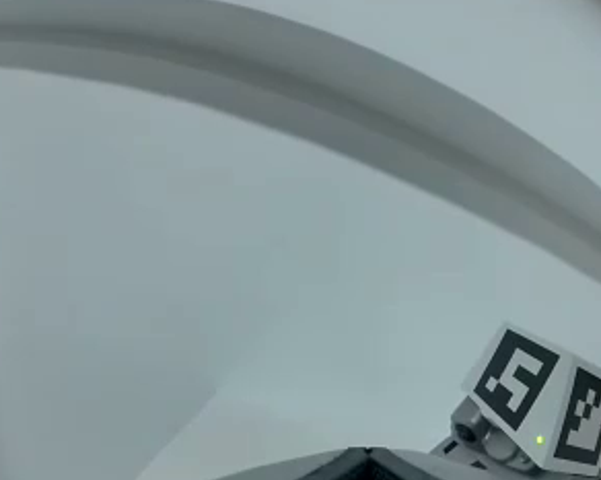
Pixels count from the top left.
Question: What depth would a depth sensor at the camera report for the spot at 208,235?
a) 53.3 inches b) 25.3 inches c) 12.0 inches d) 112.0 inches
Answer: b)

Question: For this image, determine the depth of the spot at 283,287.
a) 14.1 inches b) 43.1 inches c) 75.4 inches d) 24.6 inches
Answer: d)

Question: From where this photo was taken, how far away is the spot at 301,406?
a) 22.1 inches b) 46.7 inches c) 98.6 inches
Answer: a)

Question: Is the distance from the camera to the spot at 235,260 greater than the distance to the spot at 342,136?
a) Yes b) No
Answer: b)

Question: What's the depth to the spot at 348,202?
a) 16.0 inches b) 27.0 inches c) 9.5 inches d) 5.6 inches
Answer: b)

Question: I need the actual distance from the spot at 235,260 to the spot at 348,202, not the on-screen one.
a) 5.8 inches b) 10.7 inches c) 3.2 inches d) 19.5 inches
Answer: b)

